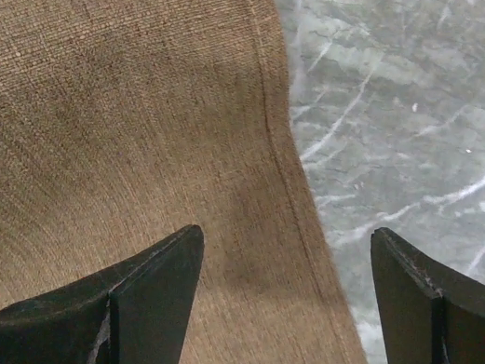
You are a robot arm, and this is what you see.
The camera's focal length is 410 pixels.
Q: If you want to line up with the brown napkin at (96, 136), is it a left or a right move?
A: left
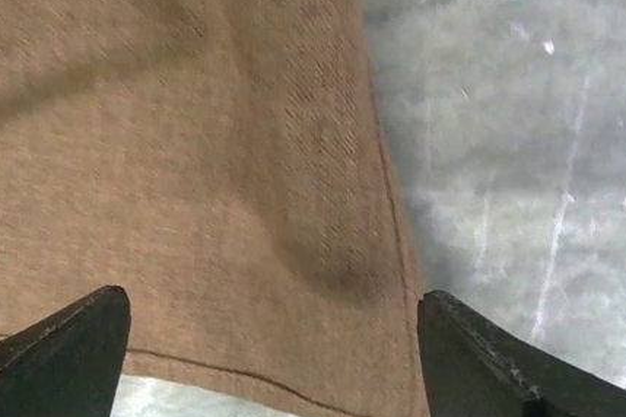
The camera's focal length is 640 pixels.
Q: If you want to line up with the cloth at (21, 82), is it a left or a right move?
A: left
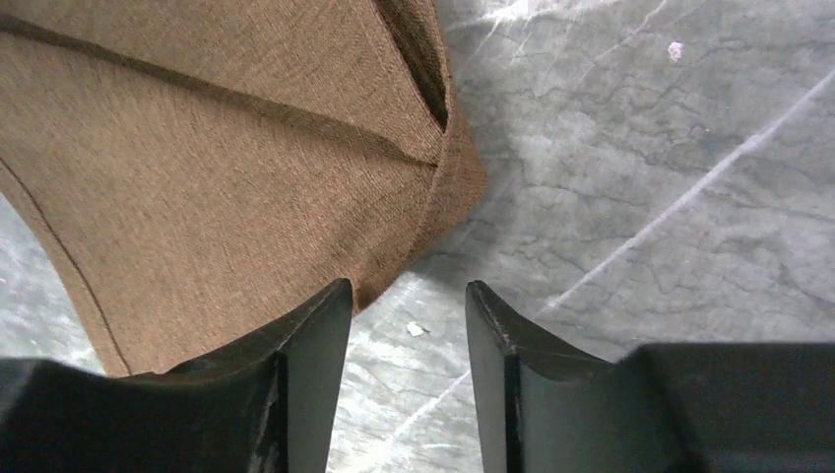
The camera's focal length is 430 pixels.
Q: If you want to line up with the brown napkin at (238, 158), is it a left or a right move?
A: left
